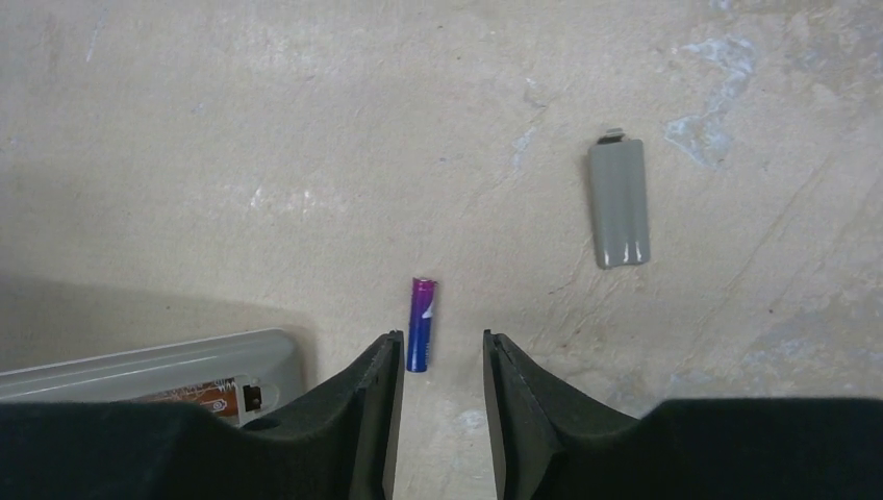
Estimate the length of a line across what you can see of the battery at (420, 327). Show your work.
Actual span ≈ 4.4 cm
Edges: (417, 371), (424, 278)
Span in pixels = √((424 − 417)² + (371 − 278)²) = 93 px
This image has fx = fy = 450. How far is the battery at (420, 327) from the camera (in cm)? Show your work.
Distance = focal length × actual span ÷ span in pixels = 450 × 4.4 ÷ 93 = 21.3 cm
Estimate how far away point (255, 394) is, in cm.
19.8
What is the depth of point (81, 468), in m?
0.03
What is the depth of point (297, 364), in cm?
21.3
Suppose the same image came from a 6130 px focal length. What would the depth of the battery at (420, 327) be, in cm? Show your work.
Distance = focal length × actual span ÷ span in pixels = 6130 × 4.4 ÷ 93 = 290.0 cm
